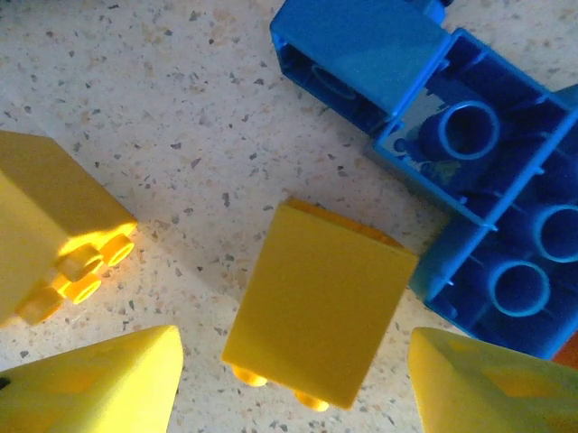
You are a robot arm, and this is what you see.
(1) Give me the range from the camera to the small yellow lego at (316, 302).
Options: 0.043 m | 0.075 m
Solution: 0.075 m
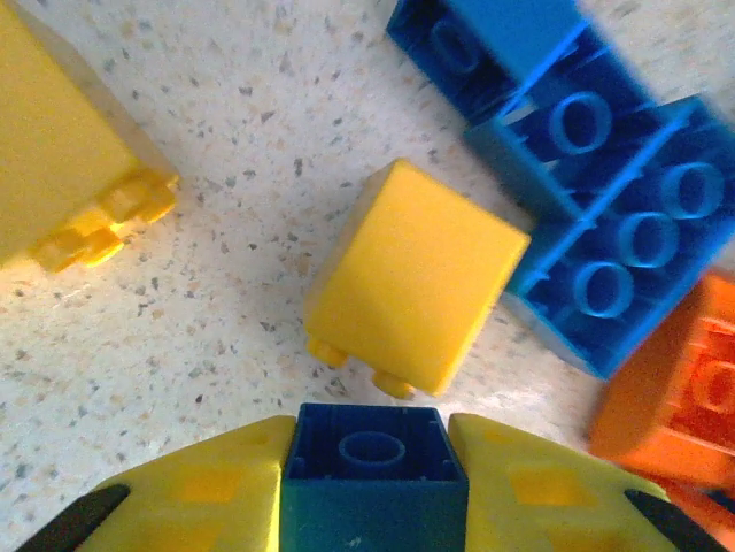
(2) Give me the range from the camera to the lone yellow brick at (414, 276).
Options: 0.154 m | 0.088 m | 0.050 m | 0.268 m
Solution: 0.088 m
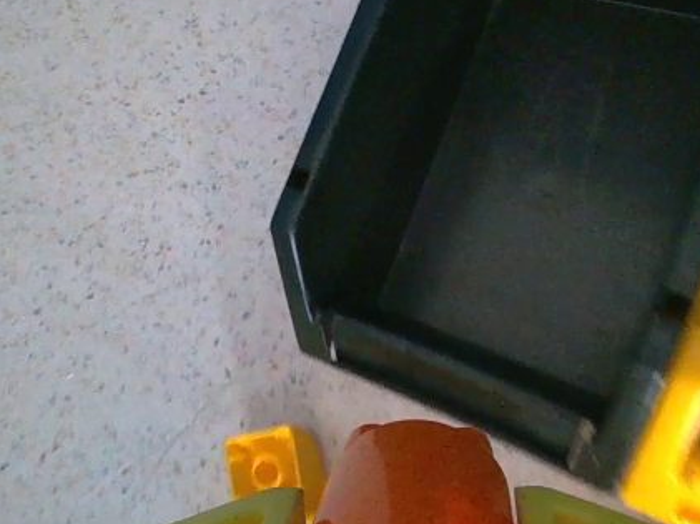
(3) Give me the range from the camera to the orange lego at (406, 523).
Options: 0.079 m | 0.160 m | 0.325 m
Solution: 0.079 m
